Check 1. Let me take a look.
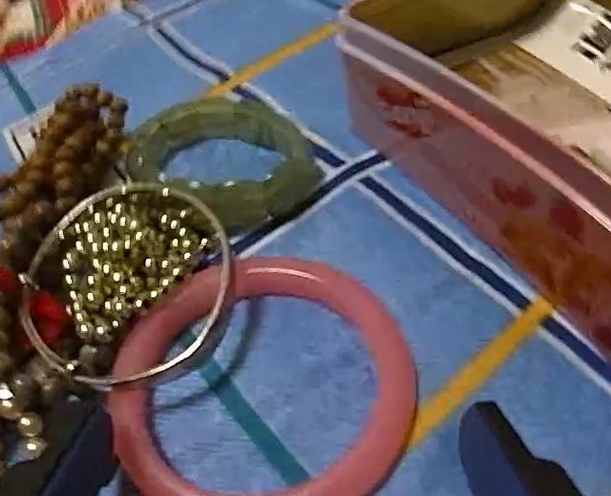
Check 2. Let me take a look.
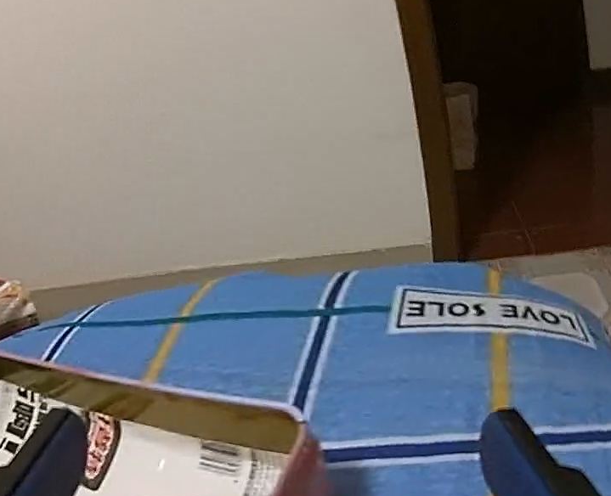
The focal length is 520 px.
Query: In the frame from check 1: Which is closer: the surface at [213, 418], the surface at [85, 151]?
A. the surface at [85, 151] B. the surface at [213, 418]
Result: B.
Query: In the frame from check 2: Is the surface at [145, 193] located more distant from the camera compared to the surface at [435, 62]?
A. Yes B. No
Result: A.
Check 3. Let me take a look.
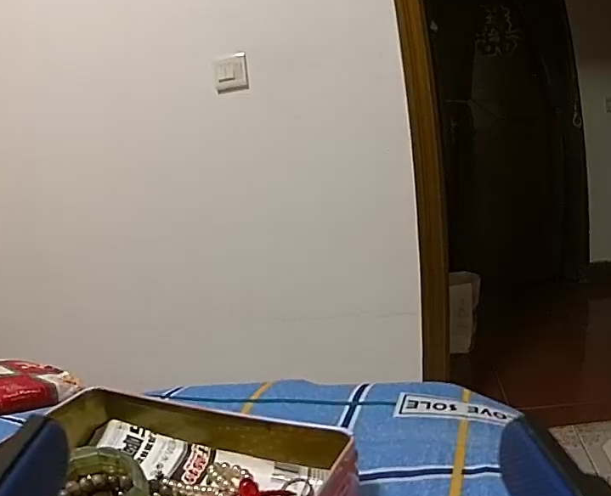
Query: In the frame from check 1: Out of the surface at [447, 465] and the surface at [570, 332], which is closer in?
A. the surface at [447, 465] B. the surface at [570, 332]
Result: A.
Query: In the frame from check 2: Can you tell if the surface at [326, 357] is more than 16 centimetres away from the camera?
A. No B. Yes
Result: B.
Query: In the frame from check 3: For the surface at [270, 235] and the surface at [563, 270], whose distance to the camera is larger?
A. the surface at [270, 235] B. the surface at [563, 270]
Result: B.
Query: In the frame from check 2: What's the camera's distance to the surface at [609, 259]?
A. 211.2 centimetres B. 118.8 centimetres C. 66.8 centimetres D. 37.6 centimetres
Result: B.
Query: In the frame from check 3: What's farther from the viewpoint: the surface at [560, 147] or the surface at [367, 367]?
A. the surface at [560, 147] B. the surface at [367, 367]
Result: A.
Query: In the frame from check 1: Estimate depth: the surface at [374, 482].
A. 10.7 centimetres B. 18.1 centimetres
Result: A.
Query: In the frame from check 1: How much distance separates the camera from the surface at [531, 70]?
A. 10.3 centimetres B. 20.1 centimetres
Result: B.
